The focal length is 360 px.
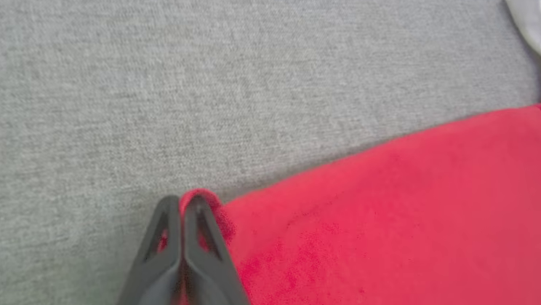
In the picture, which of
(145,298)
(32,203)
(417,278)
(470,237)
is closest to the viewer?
(145,298)

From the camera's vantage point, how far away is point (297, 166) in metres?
0.144

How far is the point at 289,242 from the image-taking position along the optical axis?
131 millimetres

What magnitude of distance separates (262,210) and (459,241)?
9.4 cm

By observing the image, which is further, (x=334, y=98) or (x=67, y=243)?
(x=334, y=98)

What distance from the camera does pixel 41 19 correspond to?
0.118m

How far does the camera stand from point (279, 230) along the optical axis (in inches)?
5.14

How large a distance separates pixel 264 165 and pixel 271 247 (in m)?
0.031

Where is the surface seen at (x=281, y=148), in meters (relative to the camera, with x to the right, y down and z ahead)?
(0.004, -0.002, 0.144)

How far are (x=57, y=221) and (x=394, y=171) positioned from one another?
135mm

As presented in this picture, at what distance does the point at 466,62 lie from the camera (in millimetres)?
215

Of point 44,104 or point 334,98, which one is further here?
point 334,98

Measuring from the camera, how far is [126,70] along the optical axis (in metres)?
0.126

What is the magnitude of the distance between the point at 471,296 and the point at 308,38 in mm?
130

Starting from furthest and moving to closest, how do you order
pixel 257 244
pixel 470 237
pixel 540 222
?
1. pixel 540 222
2. pixel 470 237
3. pixel 257 244

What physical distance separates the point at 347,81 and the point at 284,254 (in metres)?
0.084

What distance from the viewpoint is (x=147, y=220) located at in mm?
111

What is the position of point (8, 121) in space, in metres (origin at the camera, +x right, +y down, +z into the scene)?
(-0.083, -0.011, 0.101)

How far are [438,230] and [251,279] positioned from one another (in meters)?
0.090

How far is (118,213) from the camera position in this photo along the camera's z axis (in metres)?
0.108

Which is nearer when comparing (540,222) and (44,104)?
(44,104)

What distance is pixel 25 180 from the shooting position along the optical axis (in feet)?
0.320

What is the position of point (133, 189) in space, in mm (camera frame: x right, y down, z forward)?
(-45, 12, 112)
